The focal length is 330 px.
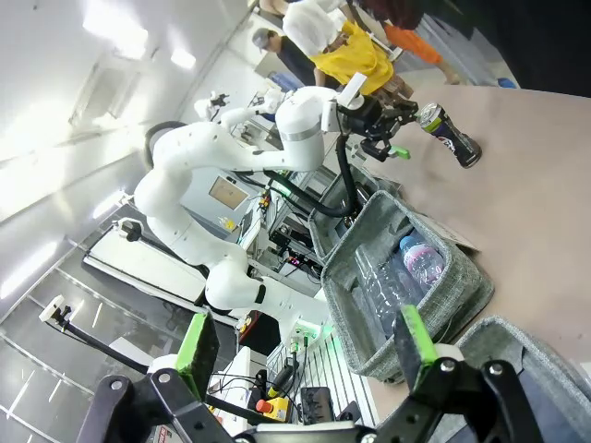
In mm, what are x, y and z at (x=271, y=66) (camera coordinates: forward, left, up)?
(5749, 463, 3014)

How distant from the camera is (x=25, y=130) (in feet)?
5.636

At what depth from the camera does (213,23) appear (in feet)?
13.003

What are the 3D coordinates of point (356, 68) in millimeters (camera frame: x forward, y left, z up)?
(2284, -448, 1193)

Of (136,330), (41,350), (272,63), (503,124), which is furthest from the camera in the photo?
(272,63)

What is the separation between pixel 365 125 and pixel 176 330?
352.3cm

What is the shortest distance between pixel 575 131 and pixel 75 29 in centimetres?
267.7

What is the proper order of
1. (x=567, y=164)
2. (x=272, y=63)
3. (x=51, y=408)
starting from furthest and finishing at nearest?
(x=272, y=63), (x=51, y=408), (x=567, y=164)

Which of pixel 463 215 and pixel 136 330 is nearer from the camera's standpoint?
pixel 463 215

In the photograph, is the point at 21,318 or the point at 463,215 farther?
the point at 21,318

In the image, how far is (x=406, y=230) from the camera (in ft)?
2.115

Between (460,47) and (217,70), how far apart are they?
4.559m

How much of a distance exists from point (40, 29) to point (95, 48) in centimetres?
70.4

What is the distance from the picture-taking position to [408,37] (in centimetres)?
211.1

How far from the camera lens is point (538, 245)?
36.3 centimetres

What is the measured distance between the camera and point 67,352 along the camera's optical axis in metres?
2.305

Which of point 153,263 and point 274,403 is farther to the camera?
point 153,263

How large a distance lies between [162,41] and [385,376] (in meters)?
3.773

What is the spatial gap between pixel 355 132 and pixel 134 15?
2.755 meters

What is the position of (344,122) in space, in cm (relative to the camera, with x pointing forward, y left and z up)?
(68.7, -10.3, 22.7)

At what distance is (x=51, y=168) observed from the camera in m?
2.232

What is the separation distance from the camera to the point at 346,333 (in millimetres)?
523

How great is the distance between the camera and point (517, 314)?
13.64 inches
